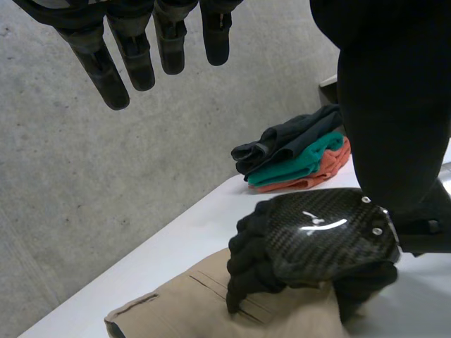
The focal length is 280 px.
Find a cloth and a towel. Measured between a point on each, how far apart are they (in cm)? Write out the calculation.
Cloth: pixel (284, 141), depth ≈ 59.2 cm
Towel: pixel (334, 160), depth ≈ 62.6 cm
Difference across the image ≈ 12.7 cm
Depth difference = 62.6 - 59.2 = 3.4 cm
Distance = √(difference across the image² + depth difference²) = √(12.7² + 3.4²) = 13.1 cm
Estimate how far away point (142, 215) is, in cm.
75.8
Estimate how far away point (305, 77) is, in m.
1.562
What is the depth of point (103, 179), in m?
0.695
